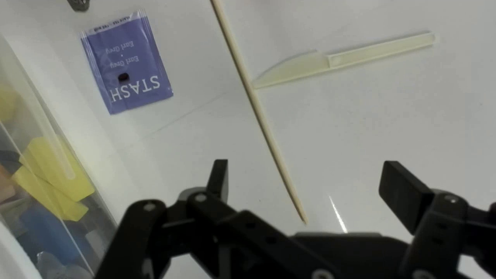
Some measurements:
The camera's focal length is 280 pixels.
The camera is 9.7 inches above the tabletop.
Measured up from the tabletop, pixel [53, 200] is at 1.7 inches.
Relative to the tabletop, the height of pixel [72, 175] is 1.0 inches.
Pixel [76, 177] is 0.9 inches above the tabletop.
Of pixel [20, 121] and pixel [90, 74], pixel [20, 121] is higher.
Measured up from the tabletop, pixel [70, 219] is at 1.7 inches.
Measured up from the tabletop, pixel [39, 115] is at 0.7 inches.
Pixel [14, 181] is 1.6 inches above the tabletop.
